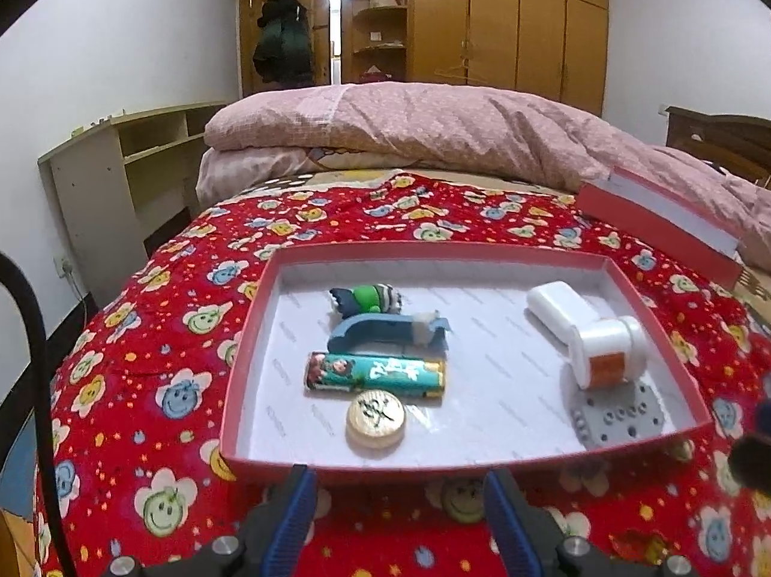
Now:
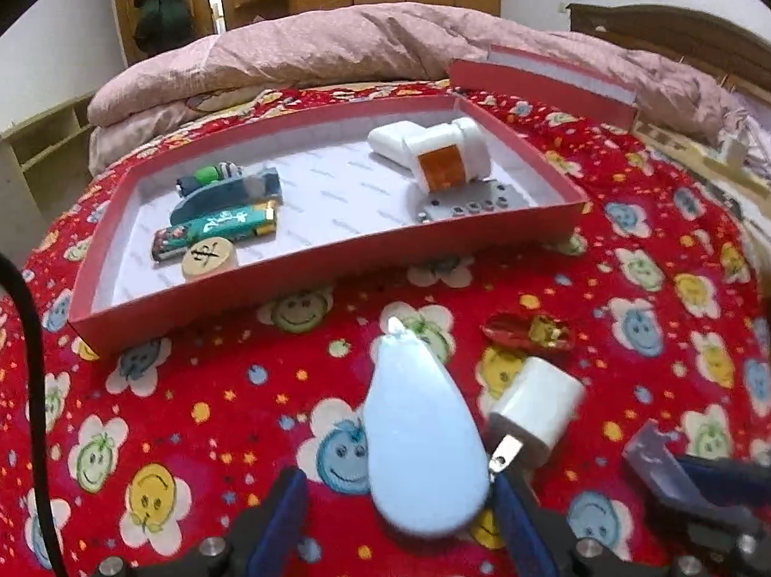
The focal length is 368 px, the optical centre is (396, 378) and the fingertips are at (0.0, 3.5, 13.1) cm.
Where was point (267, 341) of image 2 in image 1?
[435, 526]
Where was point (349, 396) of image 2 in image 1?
out of view
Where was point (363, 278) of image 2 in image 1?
[524, 477]
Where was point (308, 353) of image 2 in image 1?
[472, 545]
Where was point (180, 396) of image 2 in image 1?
[341, 558]
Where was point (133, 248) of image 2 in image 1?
[275, 354]
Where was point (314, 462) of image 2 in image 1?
out of view
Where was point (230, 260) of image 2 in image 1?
[403, 429]
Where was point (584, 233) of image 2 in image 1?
[694, 437]
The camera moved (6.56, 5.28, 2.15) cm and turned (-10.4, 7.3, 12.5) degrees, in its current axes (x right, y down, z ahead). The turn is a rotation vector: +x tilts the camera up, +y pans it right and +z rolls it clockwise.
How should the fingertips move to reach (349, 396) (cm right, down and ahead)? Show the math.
Same point in image 1: out of view, so can't triangulate
Estimated depth: about 14.5 cm
Right of the camera = (x - centre x) * depth / focal length = (349 - 396) * 14.5 / 368 = -1.9 cm
Down from the camera = (y - centre y) * depth / focal length = (396 - 378) * 14.5 / 368 = 0.7 cm
Offset = (right, down, depth) - fingertips = (-1.9, 0.7, 14.5) - (0.0, 3.5, 13.1) = (-1.9, -2.8, 1.4) cm
Between the fingers? no
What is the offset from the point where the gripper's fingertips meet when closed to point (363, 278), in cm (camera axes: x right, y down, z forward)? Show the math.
Same point in image 1: (524, 477)
Lens distortion: too large to triangulate
Estimated depth: about 17.3 cm
Right of the camera = (x - centre x) * depth / focal length = (363 - 396) * 17.3 / 368 = -1.6 cm
Down from the camera = (y - centre y) * depth / focal length = (278 - 378) * 17.3 / 368 = -4.7 cm
Offset = (right, down, depth) - fingertips = (-1.6, -4.7, 17.3) - (0.0, 3.5, 13.1) = (-1.6, -8.2, 4.2) cm
Between the fingers? no
